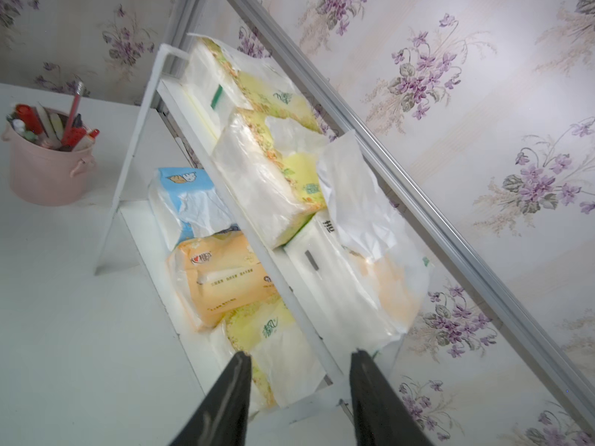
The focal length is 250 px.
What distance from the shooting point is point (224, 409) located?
0.069m

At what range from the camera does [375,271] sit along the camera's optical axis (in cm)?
16.5

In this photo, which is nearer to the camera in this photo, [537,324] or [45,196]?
[537,324]

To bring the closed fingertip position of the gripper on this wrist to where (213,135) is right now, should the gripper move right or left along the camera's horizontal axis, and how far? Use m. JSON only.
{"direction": "left", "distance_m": 0.076}

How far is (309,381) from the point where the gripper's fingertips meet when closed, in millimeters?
242

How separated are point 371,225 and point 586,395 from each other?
42.6 cm

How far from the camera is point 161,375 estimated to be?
38.2cm

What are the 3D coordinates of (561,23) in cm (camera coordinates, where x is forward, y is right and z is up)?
(32.6, 34.8, 24.5)

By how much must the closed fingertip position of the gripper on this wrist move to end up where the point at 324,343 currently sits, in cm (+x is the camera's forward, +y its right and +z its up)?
(6.9, 1.7, -2.4)

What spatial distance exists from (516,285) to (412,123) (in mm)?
293

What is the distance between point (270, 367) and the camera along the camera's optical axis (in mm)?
277

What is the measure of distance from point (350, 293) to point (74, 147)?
0.471 m

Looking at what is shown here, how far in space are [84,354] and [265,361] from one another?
0.867 ft

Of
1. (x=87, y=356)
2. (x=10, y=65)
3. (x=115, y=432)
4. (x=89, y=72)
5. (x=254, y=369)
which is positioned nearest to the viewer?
(x=254, y=369)

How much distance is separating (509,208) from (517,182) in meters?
0.037

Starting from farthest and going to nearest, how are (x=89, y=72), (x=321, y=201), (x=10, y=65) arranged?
1. (x=89, y=72)
2. (x=10, y=65)
3. (x=321, y=201)

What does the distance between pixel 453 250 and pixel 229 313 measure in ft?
1.127

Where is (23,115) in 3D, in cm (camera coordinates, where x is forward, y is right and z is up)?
(33.6, -36.9, 13.5)

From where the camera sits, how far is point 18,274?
0.346 meters

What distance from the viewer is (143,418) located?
0.343 metres

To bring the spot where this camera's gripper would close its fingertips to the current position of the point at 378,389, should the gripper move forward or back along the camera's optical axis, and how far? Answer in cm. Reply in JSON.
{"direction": "back", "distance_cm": 2.2}

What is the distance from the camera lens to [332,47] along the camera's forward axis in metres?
0.482

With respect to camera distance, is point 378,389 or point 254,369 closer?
point 378,389

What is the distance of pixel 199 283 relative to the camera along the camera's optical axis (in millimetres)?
288

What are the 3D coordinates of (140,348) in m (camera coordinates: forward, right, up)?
(0.385, -0.241, -0.179)

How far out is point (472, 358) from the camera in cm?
44.2
